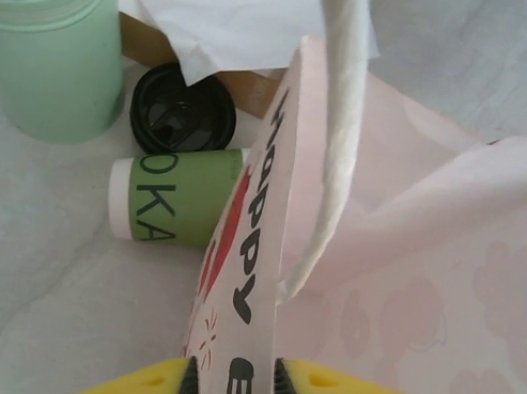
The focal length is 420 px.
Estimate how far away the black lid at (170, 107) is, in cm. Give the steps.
Real size: about 8.7 cm
Edges: (131, 110), (232, 104)
Size in the image = sqrt((232 - 131)^2 + (110 - 104)^2) = 101 px
Distance from the camera = focal length * real size / size in the image = 420 * 8.7 / 101 = 36.2 cm
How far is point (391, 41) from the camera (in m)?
0.470
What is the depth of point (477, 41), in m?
0.498
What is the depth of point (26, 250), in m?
0.328
